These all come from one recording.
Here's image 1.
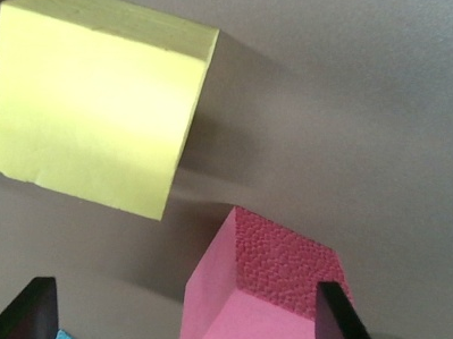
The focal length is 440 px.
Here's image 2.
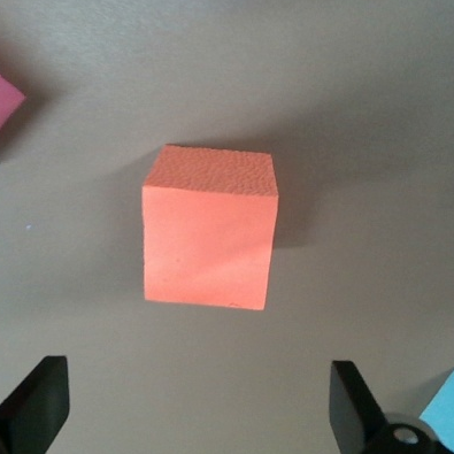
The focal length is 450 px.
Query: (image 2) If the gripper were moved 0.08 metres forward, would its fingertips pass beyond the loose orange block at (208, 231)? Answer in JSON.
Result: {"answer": true}
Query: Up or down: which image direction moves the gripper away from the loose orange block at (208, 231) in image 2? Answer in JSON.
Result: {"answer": "down"}
